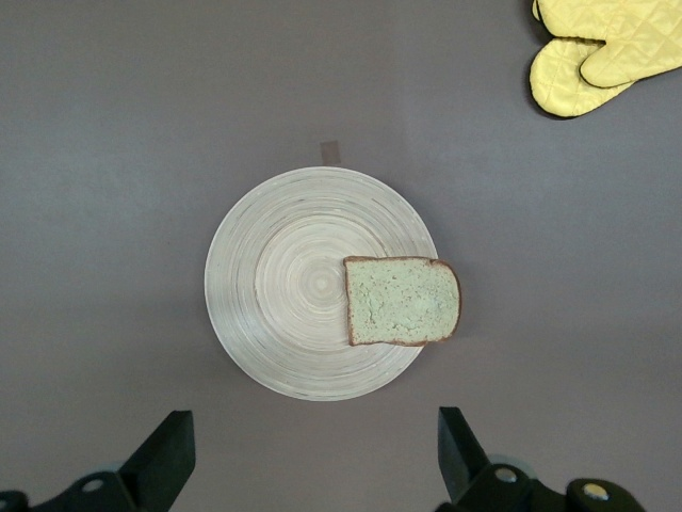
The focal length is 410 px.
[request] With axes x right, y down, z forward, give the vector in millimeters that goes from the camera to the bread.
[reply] (72, 51, 507)
